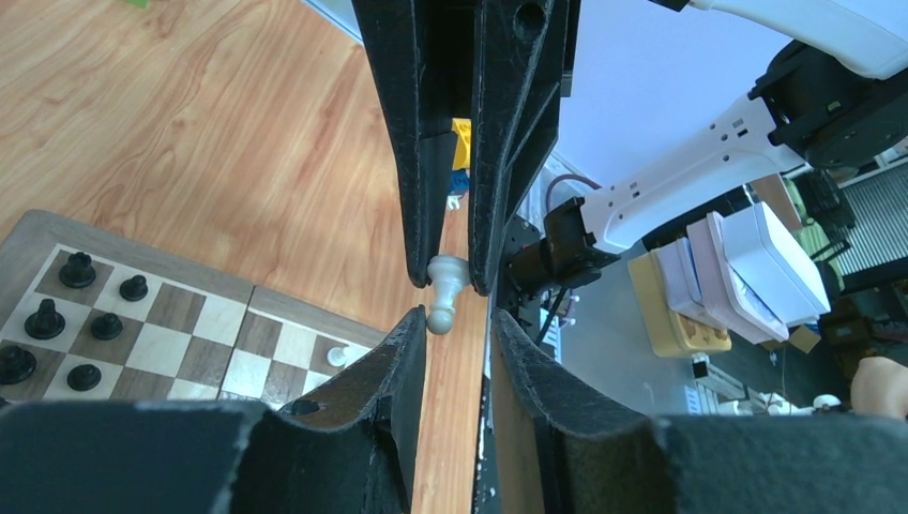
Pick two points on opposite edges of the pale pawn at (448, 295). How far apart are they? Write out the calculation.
True span ≈ 2.4 cm
Opposite edges: (448, 255), (448, 332)
Span in the image = 332 - 255 = 77 px
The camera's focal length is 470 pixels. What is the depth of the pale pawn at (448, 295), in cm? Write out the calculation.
Depth = focal length × true span / span in the image = 470 × 2.4 / 77 = 14.6 cm
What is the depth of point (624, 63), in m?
0.693
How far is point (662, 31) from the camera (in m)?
0.646
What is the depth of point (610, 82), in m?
0.723
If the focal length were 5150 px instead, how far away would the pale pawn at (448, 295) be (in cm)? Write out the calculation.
Depth = focal length × true span / span in the image = 5150 × 2.4 / 77 = 160.5 cm
